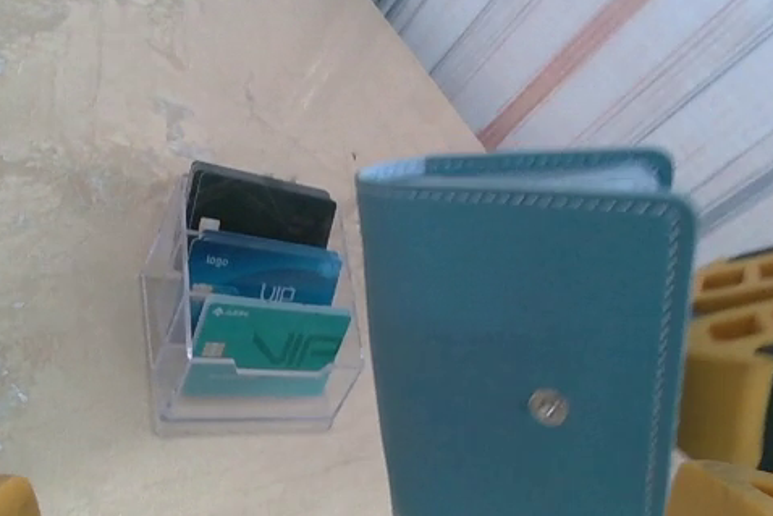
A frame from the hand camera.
Measured against the card holder located at 526,369, does the credit cards sit left or right in the frame?
left

To back off from the rack located at 164,319, should the gripper slide right or left?
right

would the card holder located at 526,369 travel farther from the camera or closer to it on its way to the rack located at 164,319?
farther

To get to the card holder located at 526,369, which way along the depth axis does the credit cards move, closer to the camera or farther from it?
closer

